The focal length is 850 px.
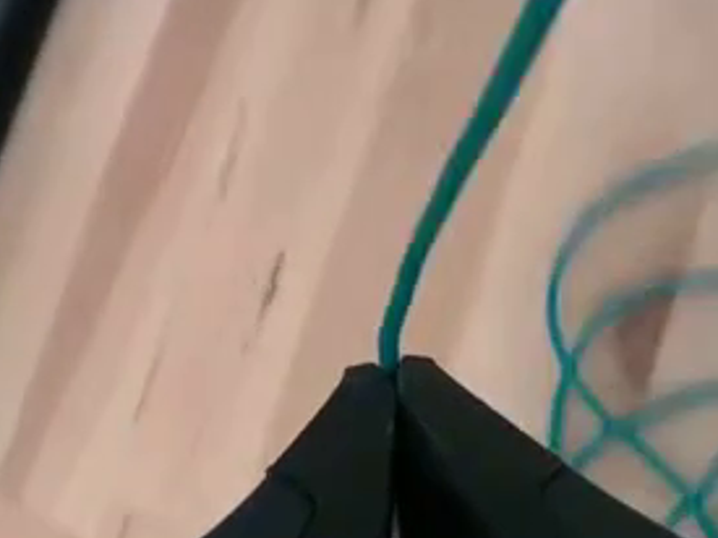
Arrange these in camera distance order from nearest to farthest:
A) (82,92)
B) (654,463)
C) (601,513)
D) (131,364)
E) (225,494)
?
(601,513)
(654,463)
(225,494)
(131,364)
(82,92)

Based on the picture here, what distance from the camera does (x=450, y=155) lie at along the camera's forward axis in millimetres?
218

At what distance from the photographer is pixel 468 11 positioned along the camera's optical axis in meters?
0.227

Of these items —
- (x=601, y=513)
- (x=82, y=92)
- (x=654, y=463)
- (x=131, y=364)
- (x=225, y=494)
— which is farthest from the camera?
(x=82, y=92)

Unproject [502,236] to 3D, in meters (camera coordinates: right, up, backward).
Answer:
(0.035, 0.008, -0.208)

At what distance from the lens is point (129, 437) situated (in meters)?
0.241

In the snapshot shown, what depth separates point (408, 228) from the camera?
0.719 ft

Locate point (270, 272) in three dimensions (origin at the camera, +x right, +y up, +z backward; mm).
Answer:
(-25, -1, -234)

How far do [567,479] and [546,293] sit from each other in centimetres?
13.0

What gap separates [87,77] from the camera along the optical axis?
0.283 metres

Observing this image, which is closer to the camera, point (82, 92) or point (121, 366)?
point (121, 366)

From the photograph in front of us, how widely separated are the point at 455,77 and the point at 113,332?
0.409 ft

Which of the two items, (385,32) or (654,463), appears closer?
(654,463)

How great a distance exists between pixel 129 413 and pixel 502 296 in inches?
4.46

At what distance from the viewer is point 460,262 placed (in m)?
0.211

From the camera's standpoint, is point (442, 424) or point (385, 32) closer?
point (442, 424)

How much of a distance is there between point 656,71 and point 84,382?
180mm

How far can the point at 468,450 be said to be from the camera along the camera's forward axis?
80 mm

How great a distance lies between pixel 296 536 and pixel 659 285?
147mm

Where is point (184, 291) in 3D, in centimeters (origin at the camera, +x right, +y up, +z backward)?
(-5.1, -0.6, -24.5)

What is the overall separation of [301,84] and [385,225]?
0.174 ft

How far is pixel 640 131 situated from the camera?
20.0 cm

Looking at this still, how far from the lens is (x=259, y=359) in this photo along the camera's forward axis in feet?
0.750
